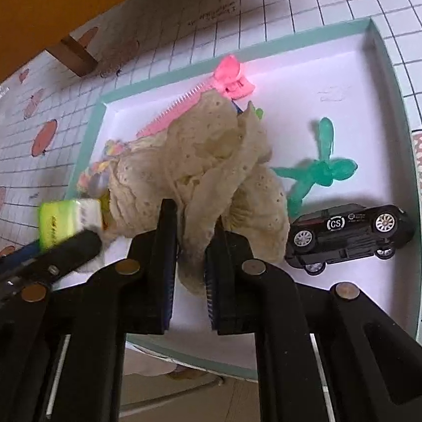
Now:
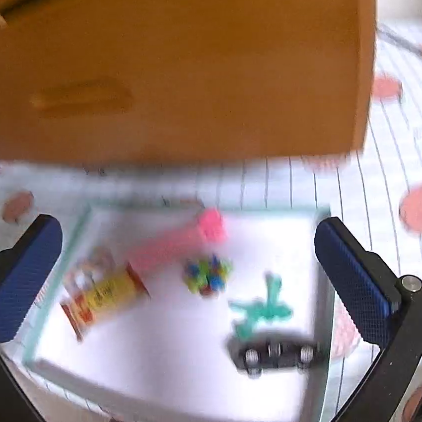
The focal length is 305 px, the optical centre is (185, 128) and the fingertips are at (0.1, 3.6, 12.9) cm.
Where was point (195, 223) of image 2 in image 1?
[214, 79]
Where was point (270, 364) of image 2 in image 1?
[335, 250]
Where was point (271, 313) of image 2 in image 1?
[326, 174]
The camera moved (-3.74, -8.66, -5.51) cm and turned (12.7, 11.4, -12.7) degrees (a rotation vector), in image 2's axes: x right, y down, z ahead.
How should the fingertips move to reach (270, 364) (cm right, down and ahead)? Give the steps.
In image 1: (335, 250)
Lens distortion: too large to triangulate
Depth by eye: about 18.5 cm
Right of the camera: about 6.9 cm
Down from the camera: about 19.1 cm
From the fingertips = (right, down, depth) - fingertips = (6.9, 19.1, 18.5) - (0.1, 3.6, 12.9) = (6.8, 15.5, 5.6) cm
Would closing now pinch that exact spot? no
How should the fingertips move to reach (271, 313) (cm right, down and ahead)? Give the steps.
In image 1: (326, 174)
Lens distortion: too large to triangulate
Depth by eye: about 24.1 cm
Right of the camera: about 8.1 cm
Down from the camera: about 17.4 cm
From the fingertips = (right, down, depth) - fingertips = (8.1, 17.4, 24.1) - (0.1, 3.6, 12.9) = (8.0, 13.8, 11.2) cm
Would closing now pinch that exact spot? no
